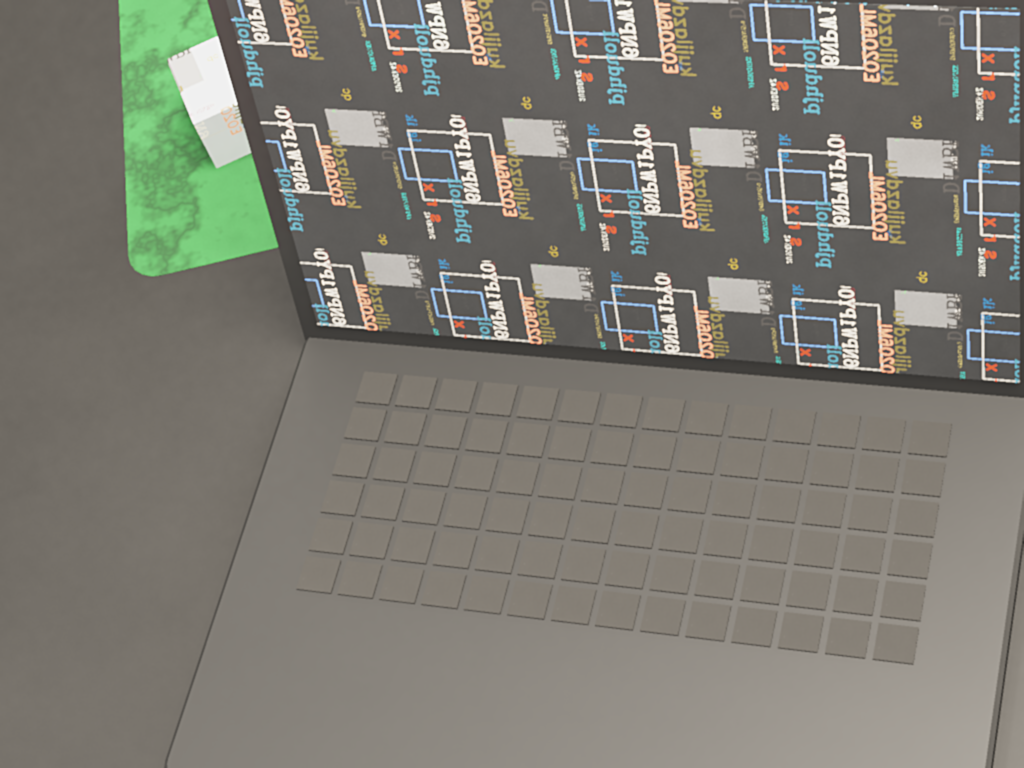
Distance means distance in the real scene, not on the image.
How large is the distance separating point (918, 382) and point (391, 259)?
0.765 feet

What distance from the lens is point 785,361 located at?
96.3 cm

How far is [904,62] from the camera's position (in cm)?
83.9

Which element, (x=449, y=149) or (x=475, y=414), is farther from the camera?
(x=475, y=414)

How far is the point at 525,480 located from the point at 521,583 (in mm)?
50

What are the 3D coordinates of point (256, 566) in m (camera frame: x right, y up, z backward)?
(-0.111, -0.079, -0.977)

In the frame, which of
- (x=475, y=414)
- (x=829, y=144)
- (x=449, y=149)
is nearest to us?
(x=829, y=144)

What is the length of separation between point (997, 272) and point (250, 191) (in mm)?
389

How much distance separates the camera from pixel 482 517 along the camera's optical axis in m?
0.965

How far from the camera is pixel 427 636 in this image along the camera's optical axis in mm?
940

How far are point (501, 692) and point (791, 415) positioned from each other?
17.1cm

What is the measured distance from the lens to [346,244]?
3.243 ft

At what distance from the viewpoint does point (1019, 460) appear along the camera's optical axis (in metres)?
0.925

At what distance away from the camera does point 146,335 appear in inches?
42.33

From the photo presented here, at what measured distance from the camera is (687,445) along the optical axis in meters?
0.962

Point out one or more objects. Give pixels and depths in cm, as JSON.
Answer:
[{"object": "laptop", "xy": [630, 386], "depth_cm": 98.6}]

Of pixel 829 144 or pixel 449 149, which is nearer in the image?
pixel 829 144

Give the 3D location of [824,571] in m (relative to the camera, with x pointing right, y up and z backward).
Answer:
(0.127, -0.076, -0.917)
